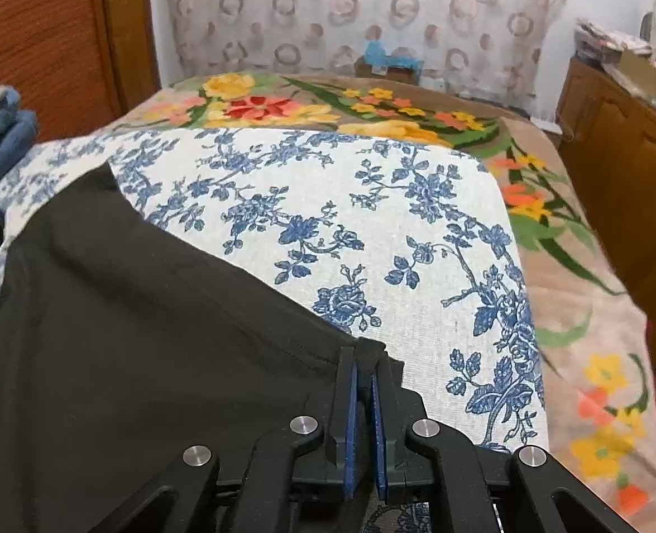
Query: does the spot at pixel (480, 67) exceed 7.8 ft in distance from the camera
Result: nope
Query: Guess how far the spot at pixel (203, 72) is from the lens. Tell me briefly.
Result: It's 6.0 ft away.
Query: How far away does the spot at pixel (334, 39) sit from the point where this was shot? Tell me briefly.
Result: Around 5.2 ft.
